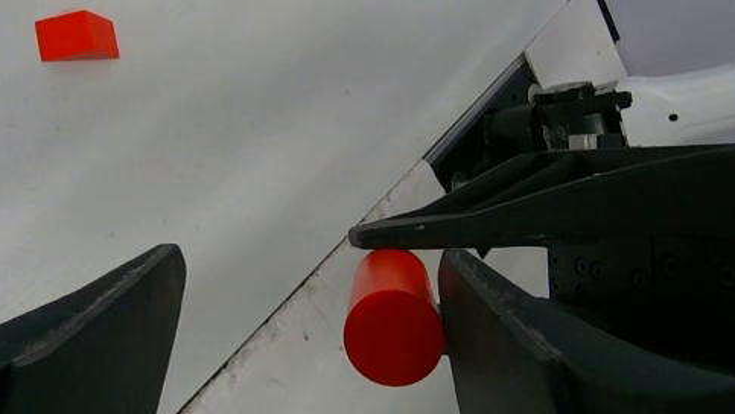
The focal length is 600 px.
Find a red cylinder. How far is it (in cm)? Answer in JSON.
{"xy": [394, 331], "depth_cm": 14.1}
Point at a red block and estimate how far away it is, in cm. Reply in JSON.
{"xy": [81, 34], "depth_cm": 35.6}
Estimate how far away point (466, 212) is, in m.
0.18
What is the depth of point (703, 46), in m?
0.71
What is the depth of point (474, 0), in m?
0.61
